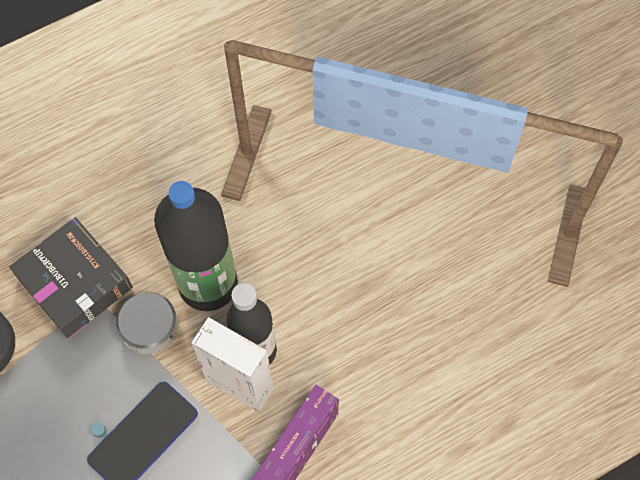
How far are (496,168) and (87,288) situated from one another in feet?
1.95

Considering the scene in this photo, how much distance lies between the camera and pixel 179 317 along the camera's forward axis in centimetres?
159.4

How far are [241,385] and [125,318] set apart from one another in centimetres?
21.9

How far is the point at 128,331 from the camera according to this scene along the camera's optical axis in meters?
1.55

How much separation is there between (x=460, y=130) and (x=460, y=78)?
0.35 metres

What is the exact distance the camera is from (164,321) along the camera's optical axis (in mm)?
1552

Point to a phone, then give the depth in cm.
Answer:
(143, 434), 151.7 cm

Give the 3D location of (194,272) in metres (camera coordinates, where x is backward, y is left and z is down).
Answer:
(-1.454, 0.165, 0.043)

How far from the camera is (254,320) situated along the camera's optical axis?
140.8 cm

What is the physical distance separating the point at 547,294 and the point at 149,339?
575mm

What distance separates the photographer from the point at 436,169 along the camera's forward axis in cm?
168.3

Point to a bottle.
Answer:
(196,246)

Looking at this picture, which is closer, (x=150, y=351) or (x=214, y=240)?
(x=214, y=240)

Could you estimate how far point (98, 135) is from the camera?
5.615 ft

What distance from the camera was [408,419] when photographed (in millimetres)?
1533

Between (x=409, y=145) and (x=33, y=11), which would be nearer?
(x=409, y=145)

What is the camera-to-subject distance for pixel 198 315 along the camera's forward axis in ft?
5.23

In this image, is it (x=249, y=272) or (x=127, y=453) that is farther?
(x=249, y=272)

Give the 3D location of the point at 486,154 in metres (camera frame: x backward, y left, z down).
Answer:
(-1.455, -0.220, -0.113)
